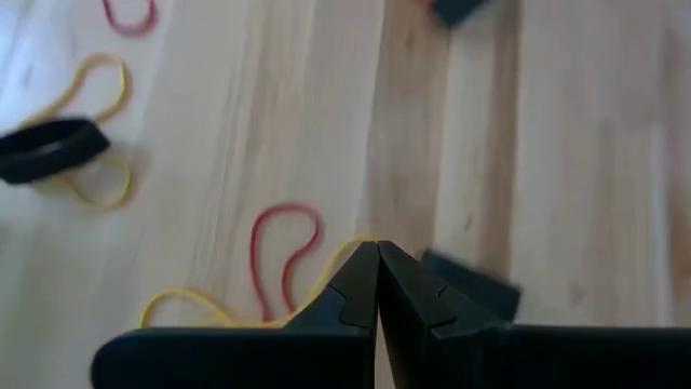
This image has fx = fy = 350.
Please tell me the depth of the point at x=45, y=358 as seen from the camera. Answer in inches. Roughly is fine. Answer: About 7 inches from the camera.
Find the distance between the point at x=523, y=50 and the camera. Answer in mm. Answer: Maybe 218 millimetres.
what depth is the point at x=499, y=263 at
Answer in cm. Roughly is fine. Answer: The depth is 19 centimetres.
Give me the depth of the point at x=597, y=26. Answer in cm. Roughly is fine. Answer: The depth is 22 centimetres.
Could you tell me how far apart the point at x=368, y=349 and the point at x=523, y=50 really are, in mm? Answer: Estimated: 238 millimetres.
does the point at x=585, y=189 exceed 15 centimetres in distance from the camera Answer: yes
